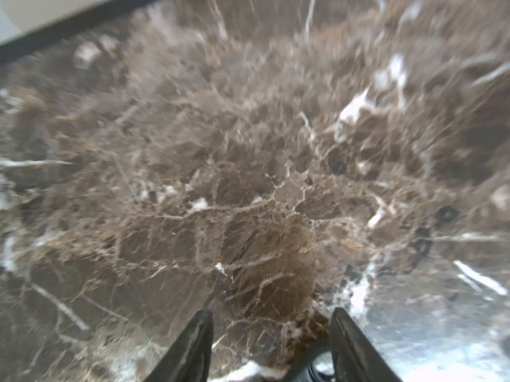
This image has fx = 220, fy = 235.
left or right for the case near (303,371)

right

